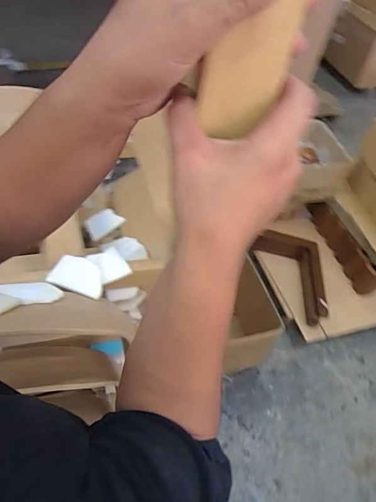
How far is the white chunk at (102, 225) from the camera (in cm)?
109.6
